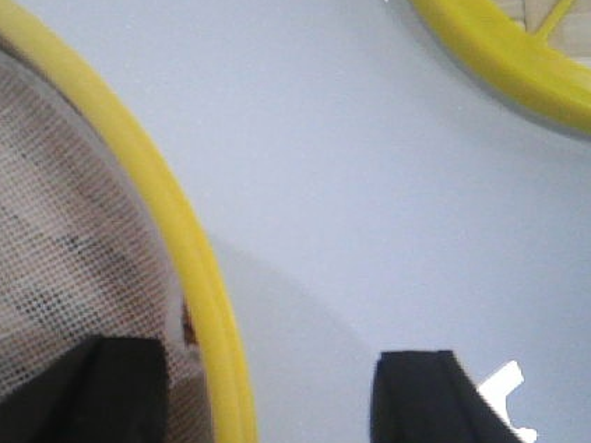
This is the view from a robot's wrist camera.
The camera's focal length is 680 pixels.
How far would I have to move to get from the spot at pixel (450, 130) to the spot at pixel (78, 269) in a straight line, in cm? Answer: ~14.8 cm
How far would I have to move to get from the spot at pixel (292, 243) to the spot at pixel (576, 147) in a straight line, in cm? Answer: ~11.6 cm
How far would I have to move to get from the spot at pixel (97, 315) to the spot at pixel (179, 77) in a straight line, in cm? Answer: ~10.5 cm
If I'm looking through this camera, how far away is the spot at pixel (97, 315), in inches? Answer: ~7.2 in
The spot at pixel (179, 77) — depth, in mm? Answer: ~252 mm
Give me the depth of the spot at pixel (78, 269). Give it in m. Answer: ~0.184 m
